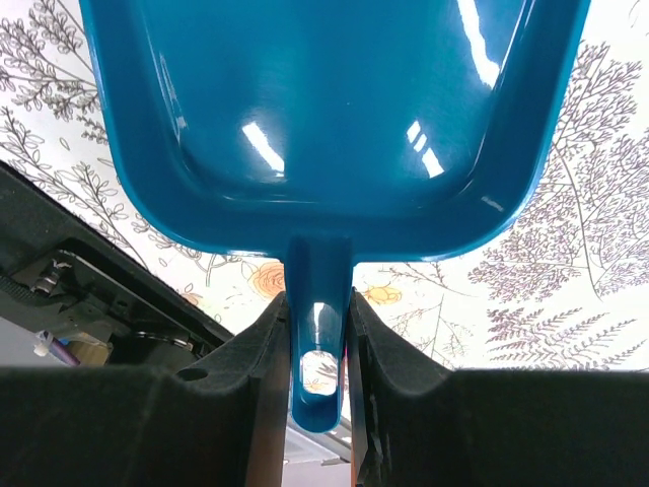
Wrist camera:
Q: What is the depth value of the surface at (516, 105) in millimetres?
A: 112 mm.
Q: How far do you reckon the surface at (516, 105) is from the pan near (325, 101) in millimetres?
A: 55 mm.
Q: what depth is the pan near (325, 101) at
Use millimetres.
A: 121 mm.
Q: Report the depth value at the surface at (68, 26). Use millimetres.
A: 131 mm.
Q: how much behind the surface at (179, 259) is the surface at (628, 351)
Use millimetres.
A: 47 mm.
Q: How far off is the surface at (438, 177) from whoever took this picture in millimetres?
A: 128 mm.
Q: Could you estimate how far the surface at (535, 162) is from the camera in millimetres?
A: 101 mm.
